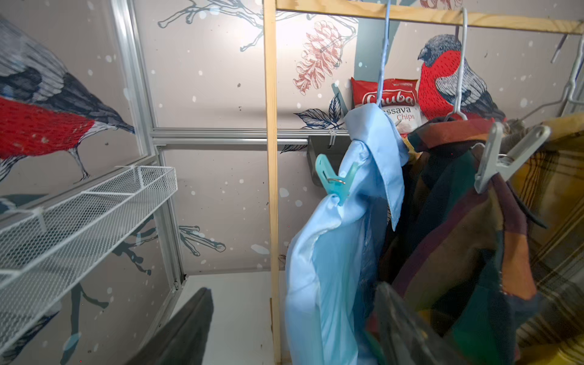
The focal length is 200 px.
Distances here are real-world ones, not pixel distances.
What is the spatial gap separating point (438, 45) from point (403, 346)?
71.3cm

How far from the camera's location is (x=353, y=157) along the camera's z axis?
7.10 inches

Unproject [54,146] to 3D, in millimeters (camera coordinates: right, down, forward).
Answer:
(-366, -46, 317)

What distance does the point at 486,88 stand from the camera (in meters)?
0.60

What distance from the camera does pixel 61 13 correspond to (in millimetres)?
329

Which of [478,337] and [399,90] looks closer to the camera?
[478,337]

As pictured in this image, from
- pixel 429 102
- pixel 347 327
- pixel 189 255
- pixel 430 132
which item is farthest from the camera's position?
pixel 189 255

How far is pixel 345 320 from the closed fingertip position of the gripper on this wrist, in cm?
21.4

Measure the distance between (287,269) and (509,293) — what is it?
136 mm

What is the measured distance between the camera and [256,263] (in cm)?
70.6

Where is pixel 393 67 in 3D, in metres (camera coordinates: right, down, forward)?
(0.281, -0.284, 0.558)

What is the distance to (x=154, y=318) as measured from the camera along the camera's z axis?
0.56m

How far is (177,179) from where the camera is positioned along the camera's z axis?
592mm

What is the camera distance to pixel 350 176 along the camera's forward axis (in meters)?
0.16

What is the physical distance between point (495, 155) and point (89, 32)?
61.6cm

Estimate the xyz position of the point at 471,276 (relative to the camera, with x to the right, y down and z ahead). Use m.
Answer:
(0.143, 0.073, 0.162)

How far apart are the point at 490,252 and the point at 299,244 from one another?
134 millimetres

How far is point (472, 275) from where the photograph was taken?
160 millimetres

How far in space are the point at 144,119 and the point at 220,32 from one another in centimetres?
26.8

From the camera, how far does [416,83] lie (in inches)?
22.29

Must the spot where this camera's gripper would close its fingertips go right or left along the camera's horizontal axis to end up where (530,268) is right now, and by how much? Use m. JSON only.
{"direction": "right", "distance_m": 0.144}

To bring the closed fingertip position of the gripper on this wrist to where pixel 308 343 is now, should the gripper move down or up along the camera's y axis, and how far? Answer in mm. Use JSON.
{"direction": "down", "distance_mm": 44}

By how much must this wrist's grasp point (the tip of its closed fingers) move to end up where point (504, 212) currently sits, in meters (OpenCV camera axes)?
(0.141, -0.029, 0.040)

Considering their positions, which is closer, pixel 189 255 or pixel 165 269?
pixel 165 269

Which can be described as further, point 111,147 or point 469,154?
point 111,147

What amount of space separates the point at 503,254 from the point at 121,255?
61.1 centimetres

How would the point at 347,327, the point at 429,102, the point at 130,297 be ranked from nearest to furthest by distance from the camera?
the point at 347,327
the point at 130,297
the point at 429,102
